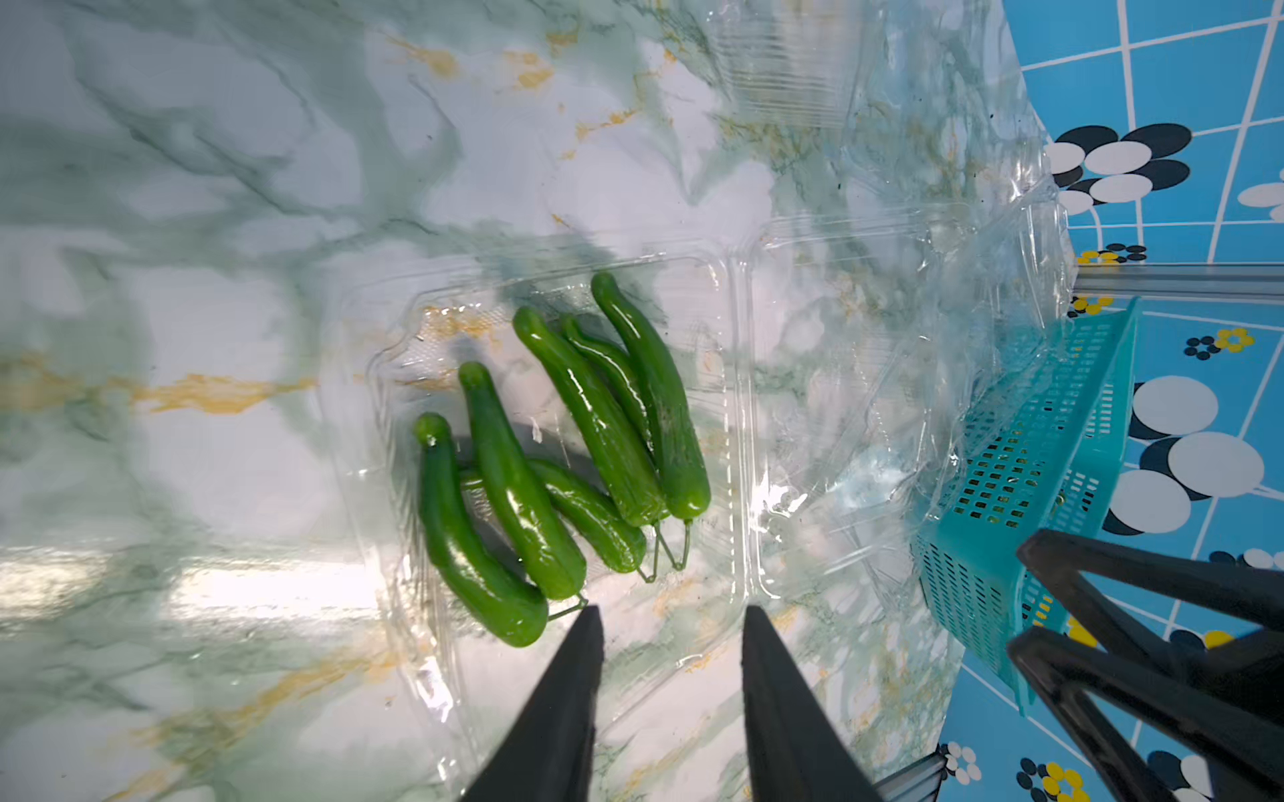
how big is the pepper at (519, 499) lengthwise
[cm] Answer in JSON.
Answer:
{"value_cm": 9.7}
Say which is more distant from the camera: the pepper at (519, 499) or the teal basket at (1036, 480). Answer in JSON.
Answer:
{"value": "teal basket"}
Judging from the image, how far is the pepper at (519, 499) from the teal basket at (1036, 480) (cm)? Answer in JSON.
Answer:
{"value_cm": 42.0}
